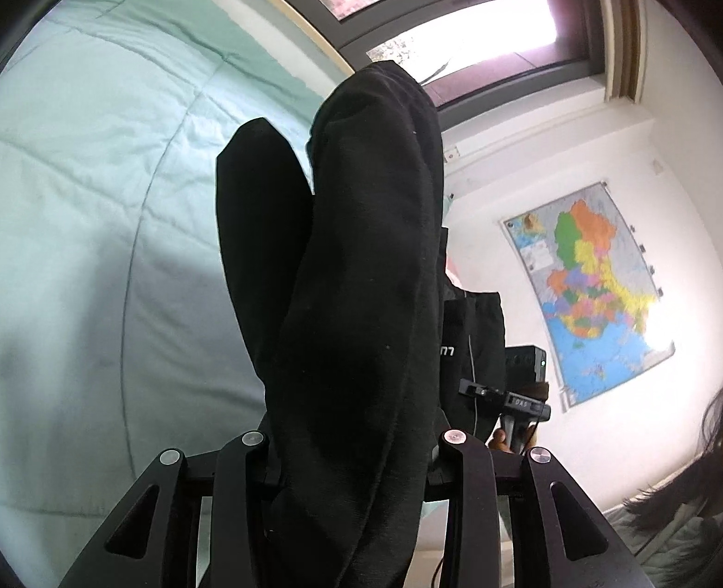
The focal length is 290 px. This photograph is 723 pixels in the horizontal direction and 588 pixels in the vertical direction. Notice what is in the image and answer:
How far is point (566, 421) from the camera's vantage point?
844mm

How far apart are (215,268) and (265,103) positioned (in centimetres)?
48.1

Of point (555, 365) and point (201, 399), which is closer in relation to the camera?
point (201, 399)

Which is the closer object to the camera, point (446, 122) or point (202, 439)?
point (202, 439)

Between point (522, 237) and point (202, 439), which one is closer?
point (202, 439)

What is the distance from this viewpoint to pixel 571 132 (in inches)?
35.20

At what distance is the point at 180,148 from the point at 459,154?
1.12 meters

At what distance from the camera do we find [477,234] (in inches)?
46.30

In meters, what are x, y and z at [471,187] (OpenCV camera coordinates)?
(0.481, -0.470, 1.124)

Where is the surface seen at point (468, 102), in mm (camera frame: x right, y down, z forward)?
(450, -817, 951)

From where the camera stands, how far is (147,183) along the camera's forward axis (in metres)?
0.22

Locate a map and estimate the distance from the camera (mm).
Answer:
(590,287), 894 mm

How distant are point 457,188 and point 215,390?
120.2 centimetres

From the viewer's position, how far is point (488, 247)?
1146 millimetres

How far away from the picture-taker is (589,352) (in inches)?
33.69

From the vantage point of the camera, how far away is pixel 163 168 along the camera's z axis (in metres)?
0.25

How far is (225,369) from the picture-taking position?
24.6 cm

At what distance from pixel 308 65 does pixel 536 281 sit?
1.14 metres
